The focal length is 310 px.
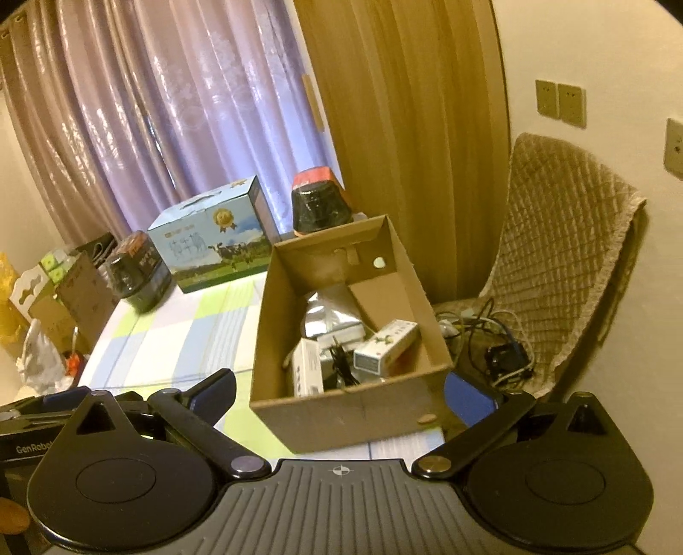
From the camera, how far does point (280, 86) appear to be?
47.84 inches

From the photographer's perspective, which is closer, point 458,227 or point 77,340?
point 458,227

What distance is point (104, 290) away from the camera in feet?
4.35

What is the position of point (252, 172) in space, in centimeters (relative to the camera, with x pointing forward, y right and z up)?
(146.4, -42.9, 62.1)

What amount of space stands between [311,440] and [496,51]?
95.3 centimetres

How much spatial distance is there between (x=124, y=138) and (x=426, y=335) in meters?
1.70

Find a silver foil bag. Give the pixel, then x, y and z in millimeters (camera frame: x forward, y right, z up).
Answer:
(331, 316), at (461, -11, -27)

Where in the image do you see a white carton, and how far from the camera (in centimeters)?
(386, 346), 40.5 centimeters

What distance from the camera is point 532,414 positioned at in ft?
0.24

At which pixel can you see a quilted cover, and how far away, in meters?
(568, 252), 0.551 meters

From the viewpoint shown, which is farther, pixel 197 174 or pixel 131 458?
pixel 197 174

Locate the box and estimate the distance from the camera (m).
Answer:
(342, 421), 0.338 m

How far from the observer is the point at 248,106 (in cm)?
126.5

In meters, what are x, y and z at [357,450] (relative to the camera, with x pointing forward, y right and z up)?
(0.377, 0.023, -0.196)

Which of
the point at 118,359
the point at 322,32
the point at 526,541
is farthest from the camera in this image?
the point at 118,359

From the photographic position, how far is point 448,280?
1.04 meters

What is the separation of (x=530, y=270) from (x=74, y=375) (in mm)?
1651

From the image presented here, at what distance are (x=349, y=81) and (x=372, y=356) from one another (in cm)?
62.6

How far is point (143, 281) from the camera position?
2.295 feet

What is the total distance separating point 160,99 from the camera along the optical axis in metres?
1.17

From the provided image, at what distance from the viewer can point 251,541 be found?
0.04m
